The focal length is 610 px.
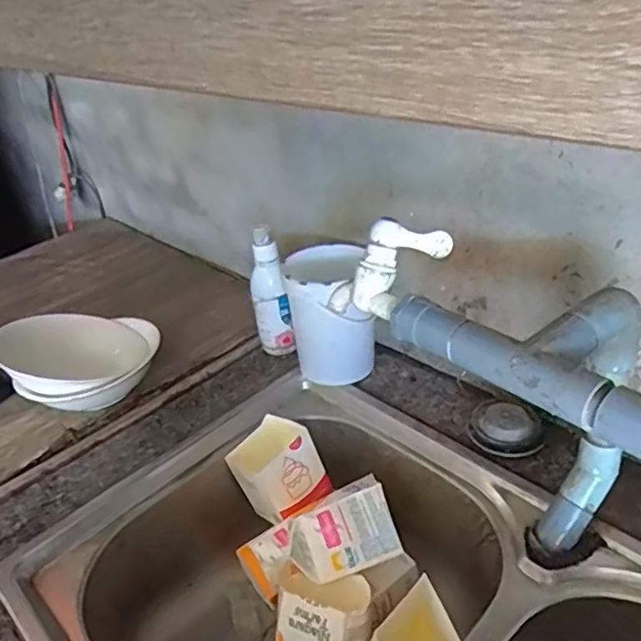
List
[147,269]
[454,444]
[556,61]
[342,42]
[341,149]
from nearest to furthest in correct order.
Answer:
[556,61] → [342,42] → [454,444] → [341,149] → [147,269]

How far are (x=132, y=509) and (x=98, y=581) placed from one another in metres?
0.076

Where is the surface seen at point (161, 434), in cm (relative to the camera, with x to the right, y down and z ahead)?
(-18.6, 13.3, 71.1)

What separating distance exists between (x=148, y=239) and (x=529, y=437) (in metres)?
0.801

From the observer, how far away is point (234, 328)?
0.859 m

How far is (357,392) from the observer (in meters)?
0.738

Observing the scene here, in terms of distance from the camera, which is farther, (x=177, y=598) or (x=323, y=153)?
(x=323, y=153)

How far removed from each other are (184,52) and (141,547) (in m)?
0.522

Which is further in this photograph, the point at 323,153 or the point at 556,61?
the point at 323,153

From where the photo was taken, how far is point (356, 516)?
1.994ft

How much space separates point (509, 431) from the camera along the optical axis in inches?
24.60

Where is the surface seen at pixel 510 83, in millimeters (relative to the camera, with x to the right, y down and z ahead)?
(47, -59, 152)

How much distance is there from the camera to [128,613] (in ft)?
1.963

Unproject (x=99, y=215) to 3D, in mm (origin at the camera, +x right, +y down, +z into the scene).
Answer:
(-493, -234, 1358)

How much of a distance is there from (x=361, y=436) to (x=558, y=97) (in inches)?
23.43

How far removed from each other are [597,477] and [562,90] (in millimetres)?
449

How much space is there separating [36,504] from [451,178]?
21.61 inches

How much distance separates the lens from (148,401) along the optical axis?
2.468 ft

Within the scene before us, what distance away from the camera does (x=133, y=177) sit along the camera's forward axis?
1243 millimetres

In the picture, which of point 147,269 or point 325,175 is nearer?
point 325,175

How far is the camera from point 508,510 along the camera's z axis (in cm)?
57.4

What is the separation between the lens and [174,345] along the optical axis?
826 mm

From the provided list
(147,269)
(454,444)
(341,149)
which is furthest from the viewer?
(147,269)
